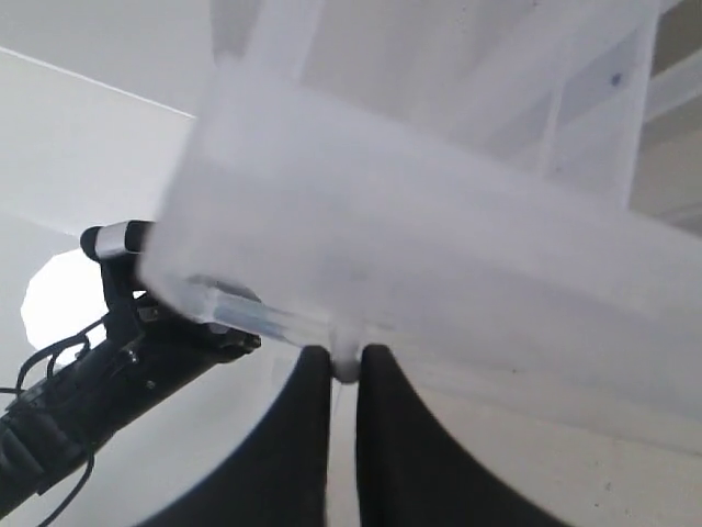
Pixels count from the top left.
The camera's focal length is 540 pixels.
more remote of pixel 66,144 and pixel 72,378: Pixel 66,144
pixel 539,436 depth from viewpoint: 34.5 cm
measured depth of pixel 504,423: 39.0 cm
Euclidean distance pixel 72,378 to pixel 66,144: 60.6 cm
